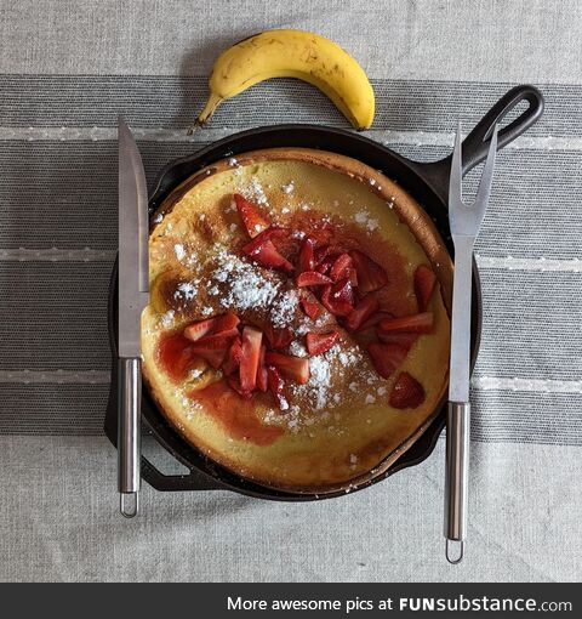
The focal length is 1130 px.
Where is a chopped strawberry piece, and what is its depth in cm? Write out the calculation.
Position in the image: (250, 357)
Edge pixels: (246, 390), (252, 327)
Size in pixels = √((252 - 246)² + (390 - 327)²) = 63 px
Actual size ≈ 5.2 cm
Distance = focal length × actual size / size in pixels = 1130 × 5.2 / 63 = 93.3 cm
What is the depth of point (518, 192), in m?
0.991
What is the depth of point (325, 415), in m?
0.945
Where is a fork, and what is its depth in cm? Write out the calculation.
Position in the image: (460, 341)
Edge pixels: (452, 563), (460, 123)
Size in pixels = √((460 - 452)² + (563 - 123)²) = 440 px
Actual size ≈ 34.8 cm
Distance = focal length × actual size / size in pixels = 1130 × 34.8 / 440 = 89.4 cm
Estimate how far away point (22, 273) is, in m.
0.993
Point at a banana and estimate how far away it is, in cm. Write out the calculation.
Position in the image: (292, 64)
Edge pixels: (215, 62), (369, 81)
Size in pixels = √((369 - 215)² + (81 - 62)²) = 155 px
Actual size ≈ 13.1 cm
Distance = focal length × actual size / size in pixels = 1130 × 13.1 / 155 = 95.5 cm
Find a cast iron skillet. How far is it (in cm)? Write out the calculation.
Position in the image: (370, 155)
Edge pixels: (148, 480), (519, 86)
Size in pixels = √((519 - 148)² + (480 - 86)²) = 541 px
Actual size ≈ 44.9 cm
Distance = focal length × actual size / size in pixels = 1130 × 44.9 / 541 = 93.8 cm
